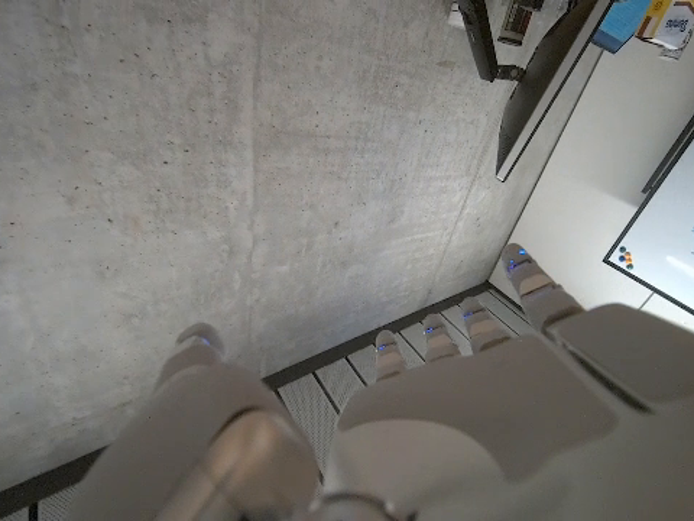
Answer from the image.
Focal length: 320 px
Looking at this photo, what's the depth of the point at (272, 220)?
107.4 cm
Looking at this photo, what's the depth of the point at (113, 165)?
75.6 cm
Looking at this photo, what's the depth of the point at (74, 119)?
68.2 cm
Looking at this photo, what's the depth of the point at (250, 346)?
133.2 cm
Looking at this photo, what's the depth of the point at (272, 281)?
121.3 cm
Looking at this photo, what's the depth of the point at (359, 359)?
167.6 cm
